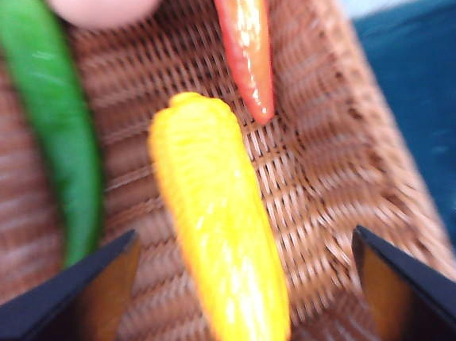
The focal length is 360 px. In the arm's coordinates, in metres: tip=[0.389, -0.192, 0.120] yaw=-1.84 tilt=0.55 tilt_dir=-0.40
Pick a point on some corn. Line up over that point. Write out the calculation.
Corn: at (218, 221)
Going straight down, the gripper lands at: (243, 233)
Offset right in the image ≈ -0.011 m
Offset up in the image ≈ 0.005 m
Image right, in the arm's axes = (cos(yaw), sin(yaw)) = (cos(-1.84), sin(-1.84)) = (-0.266, -0.964)
Image up, in the arm's axes = (-sin(yaw), cos(yaw)) = (0.964, -0.266)
Move = offset right * image right + offset up * image up = -0.011 * (-0.266, -0.964) + 0.005 * (0.964, -0.266) = (0.008, 0.009) m
Target = tip + move = (0.389, -0.192) + (0.008, 0.009) = (0.397, -0.183) m
Distance to move = sqrt(0.008^2 + 0.009^2) = 0.012 m
Already lined up (within 0.02 m)? 0.012 < 0.02, so yes
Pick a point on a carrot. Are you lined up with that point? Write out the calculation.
Carrot: at (241, 32)
Going straight down, the gripper lands at: (243, 233)
Offset right in the image ≈ 0.001 m
Offset up in the image ≈ 0.104 m
Image right, in the arm's axes = (cos(yaw), sin(yaw)) = (cos(-1.84), sin(-1.84)) = (-0.266, -0.964)
Image up, in the arm's axes = (-sin(yaw), cos(yaw)) = (0.964, -0.266)
Move = offset right * image right + offset up * image up = 0.001 * (-0.266, -0.964) + 0.104 * (0.964, -0.266) = (0.100, -0.029) m
Target = tip + move = (0.389, -0.192) + (0.100, -0.029) = (0.489, -0.221) m
Distance to move = sqrt(0.100^2 + (-0.029)^2) = 0.104 m
Lined up (within 0.02 m)? 0.104 >= 0.02, so no
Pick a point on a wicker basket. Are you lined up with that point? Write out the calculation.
Wicker basket: at (329, 166)
Going straight down, the gripper lands at: (243, 233)
Offset right in the image ≈ 0.051 m
Offset up in the image ≈ 0.035 m
Image right, in the arm's axes = (cos(yaw), sin(yaw)) = (cos(-1.84), sin(-1.84)) = (-0.266, -0.964)
Image up, in the arm's axes = (-sin(yaw), cos(yaw)) = (0.964, -0.266)
Move = offset right * image right + offset up * image up = 0.051 * (-0.266, -0.964) + 0.035 * (0.964, -0.266) = (0.020, -0.058) m
Target = tip + move = (0.389, -0.192) + (0.020, -0.058) = (0.409, -0.250) m
Distance to move = sqrt(0.020^2 + (-0.058)^2) = 0.061 m
Lined up (within 0.02 m)? 0.061 >= 0.02, so no
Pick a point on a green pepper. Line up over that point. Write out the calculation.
Green pepper: at (54, 111)
Going straight down, the gripper lands at: (243, 233)
Offset right in the image ≈ -0.094 m
Offset up in the image ≈ 0.062 m
Image right, in the arm's axes = (cos(yaw), sin(yaw)) = (cos(-1.84), sin(-1.84)) = (-0.266, -0.964)
Image up, in the arm's axes = (-sin(yaw), cos(yaw)) = (0.964, -0.266)
Move = offset right * image right + offset up * image up = -0.094 * (-0.266, -0.964) + 0.062 * (0.964, -0.266) = (0.085, 0.074) m
Target = tip + move = (0.389, -0.192) + (0.085, 0.074) = (0.474, -0.118) m
Distance to move = sqrt(0.085^2 + 0.074^2) = 0.113 m
Already lined up (within 0.02 m)? 0.113 >= 0.02, so no
